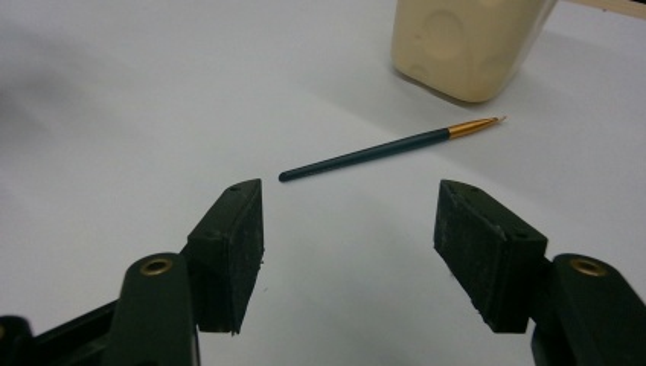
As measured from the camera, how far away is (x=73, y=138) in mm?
217

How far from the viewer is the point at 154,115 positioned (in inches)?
9.01

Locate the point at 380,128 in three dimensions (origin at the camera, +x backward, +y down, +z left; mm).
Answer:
(-215, -35, -38)

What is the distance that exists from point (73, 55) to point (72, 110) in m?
0.07

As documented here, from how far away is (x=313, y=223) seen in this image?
17.6 cm

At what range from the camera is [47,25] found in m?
0.30

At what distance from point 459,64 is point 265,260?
16.1cm

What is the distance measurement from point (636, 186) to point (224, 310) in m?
0.23

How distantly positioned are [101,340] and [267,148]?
15.4 cm

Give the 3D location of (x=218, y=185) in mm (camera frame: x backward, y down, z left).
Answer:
(-192, 1, 60)

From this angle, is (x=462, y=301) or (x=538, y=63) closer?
(x=462, y=301)

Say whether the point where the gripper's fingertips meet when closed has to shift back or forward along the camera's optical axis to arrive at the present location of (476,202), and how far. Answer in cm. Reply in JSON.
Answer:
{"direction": "back", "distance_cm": 2.9}

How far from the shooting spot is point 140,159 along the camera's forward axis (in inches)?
8.08

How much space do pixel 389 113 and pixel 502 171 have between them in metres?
0.08

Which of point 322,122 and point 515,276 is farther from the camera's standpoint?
point 322,122

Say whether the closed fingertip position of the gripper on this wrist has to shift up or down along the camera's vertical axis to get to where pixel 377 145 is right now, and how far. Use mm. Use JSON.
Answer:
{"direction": "up", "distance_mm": 32}

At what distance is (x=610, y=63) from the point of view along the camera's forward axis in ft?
0.82

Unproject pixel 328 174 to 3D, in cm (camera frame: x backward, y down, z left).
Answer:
(-19.5, -0.5, -0.4)

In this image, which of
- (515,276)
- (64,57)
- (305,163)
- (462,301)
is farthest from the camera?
(64,57)

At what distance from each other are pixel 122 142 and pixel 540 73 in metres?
0.30

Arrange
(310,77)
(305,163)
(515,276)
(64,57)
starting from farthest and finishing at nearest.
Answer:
(64,57) → (310,77) → (305,163) → (515,276)

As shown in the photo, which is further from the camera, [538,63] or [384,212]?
[538,63]

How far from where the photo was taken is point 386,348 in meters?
0.14

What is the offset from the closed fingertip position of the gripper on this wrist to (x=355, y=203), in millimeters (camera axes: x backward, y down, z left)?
(-70, 3, -10)

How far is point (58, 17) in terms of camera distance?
30.6 cm

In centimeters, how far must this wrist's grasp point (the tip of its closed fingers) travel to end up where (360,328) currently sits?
6.5

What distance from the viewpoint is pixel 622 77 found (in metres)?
0.24
